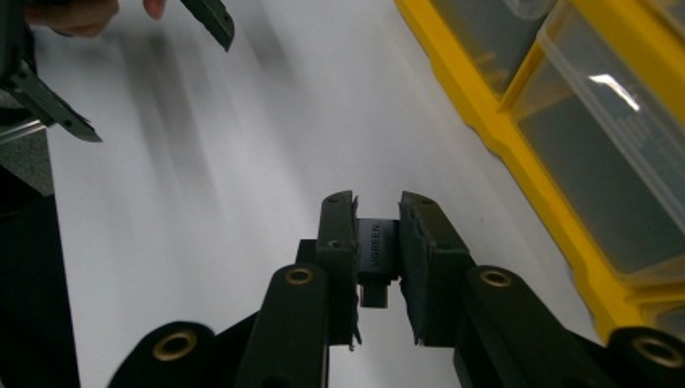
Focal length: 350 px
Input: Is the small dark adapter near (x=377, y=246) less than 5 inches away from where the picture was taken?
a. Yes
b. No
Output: a.
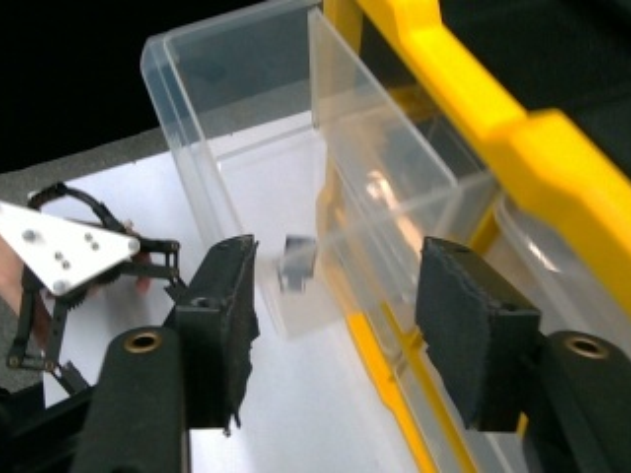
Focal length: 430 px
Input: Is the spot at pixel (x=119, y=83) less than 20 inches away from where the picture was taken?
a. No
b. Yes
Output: a.
